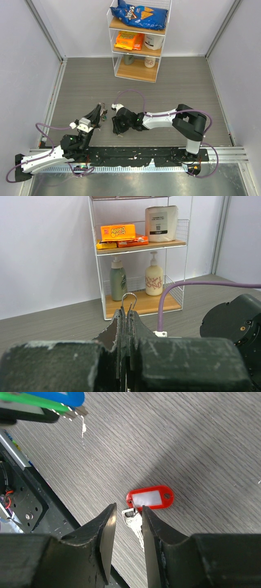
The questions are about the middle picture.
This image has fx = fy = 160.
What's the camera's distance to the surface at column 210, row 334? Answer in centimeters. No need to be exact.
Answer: It's roughly 17 centimeters from the lens.
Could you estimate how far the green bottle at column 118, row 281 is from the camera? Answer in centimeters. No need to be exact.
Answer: It's roughly 65 centimeters from the lens.
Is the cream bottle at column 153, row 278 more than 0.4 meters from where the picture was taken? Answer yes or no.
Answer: Yes.
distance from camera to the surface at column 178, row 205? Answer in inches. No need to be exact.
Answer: Close to 29 inches.
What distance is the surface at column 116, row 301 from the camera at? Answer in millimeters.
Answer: Looks like 685 millimeters.
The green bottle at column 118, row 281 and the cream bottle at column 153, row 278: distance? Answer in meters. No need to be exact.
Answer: roughly 0.15 meters
